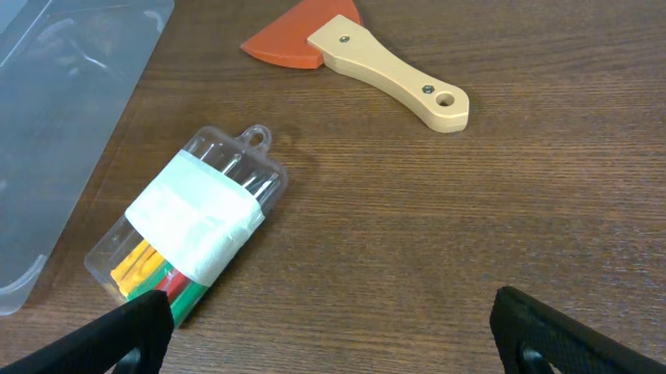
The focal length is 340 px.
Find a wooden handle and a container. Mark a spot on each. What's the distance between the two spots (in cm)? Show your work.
Wooden handle: pixel (359, 58), depth ≈ 22.8 cm
Container: pixel (168, 248), depth ≈ 17.5 cm
Offset across the image ≈ 15.8 cm
Depth offset = 22.8 − 17.5 = 5.3 cm
Straight-line distance = √(offset across the image² + depth offset²) = √(15.8² + 5.3²) = 16.7 cm
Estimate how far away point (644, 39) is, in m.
0.213
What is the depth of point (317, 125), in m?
0.228
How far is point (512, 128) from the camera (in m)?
0.202
